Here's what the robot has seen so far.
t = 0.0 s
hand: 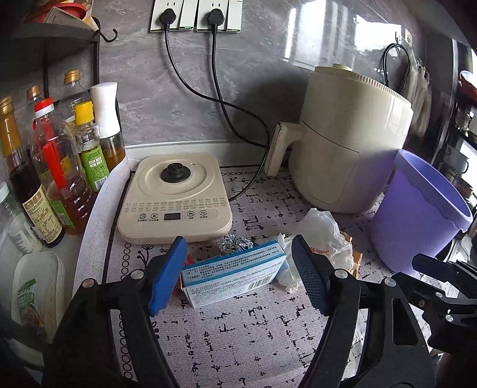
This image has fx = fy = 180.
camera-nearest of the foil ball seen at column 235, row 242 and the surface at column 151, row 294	surface at column 151, row 294
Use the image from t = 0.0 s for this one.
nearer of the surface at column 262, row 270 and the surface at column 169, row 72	surface at column 262, row 270
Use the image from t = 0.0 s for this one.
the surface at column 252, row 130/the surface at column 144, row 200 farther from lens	surface at column 252, row 130
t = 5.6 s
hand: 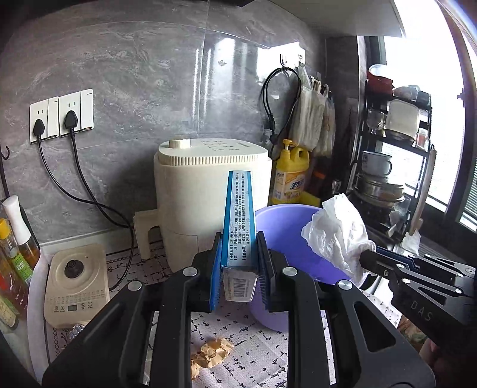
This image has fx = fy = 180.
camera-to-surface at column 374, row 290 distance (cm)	28.8
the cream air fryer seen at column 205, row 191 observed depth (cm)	25.1
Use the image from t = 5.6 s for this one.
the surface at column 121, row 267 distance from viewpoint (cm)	33.6
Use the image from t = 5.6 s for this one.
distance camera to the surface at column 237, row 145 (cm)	34.4
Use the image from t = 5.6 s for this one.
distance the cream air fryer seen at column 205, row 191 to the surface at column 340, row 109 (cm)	70.7
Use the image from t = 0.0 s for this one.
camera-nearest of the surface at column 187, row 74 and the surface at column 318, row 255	surface at column 318, row 255
